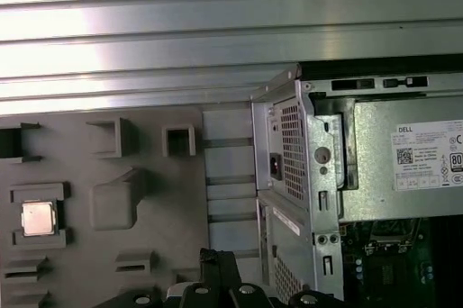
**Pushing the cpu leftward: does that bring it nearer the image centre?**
no

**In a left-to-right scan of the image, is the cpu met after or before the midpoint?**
before

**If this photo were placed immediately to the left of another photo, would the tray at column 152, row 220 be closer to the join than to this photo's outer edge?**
no

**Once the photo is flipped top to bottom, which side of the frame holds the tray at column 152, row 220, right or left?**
left

